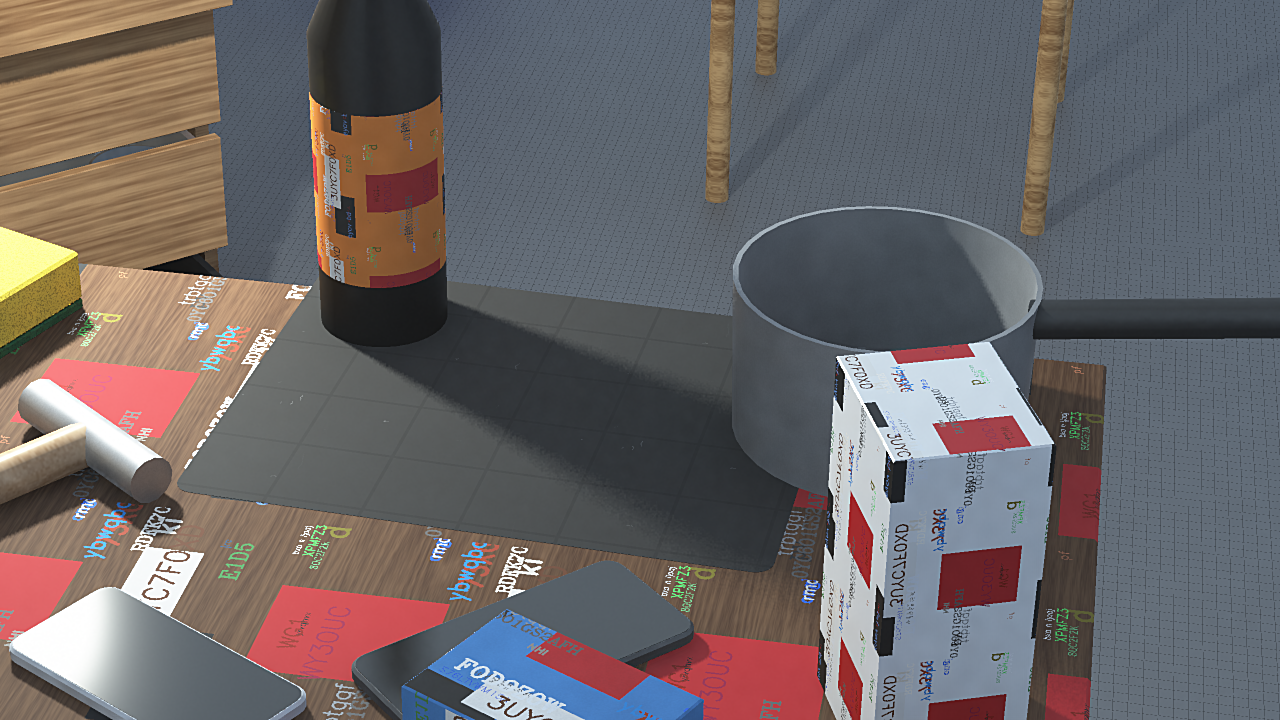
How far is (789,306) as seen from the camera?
1559mm

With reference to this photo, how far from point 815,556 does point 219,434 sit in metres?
0.346

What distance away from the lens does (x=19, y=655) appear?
131.5cm

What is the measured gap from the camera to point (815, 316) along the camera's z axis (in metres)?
1.574

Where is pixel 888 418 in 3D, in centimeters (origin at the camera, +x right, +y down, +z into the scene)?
(10.9, 2.6, 118.2)

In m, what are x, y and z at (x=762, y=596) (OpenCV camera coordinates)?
(0.063, 0.121, 1.379)

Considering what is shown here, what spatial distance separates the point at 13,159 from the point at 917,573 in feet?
5.315

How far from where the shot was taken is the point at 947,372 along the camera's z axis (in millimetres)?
1217

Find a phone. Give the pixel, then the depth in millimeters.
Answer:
(149, 665), 1307 millimeters

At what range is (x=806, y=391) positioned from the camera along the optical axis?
1.432 metres

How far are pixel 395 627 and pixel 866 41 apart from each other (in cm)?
242.3

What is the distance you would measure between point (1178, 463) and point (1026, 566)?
5.265 feet

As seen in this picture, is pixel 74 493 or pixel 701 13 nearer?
pixel 74 493

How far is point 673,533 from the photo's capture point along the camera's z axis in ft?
4.681

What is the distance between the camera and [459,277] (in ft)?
10.083

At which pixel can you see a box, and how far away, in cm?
[932, 537], 117.7 cm

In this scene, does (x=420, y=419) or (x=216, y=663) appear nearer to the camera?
(x=216, y=663)

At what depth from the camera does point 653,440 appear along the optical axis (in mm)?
1506

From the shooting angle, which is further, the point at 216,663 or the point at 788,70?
the point at 788,70
